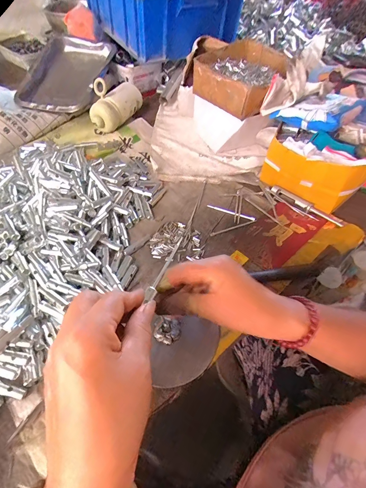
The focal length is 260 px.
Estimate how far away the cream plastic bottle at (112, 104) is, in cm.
60.5
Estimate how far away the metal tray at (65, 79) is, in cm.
64.8
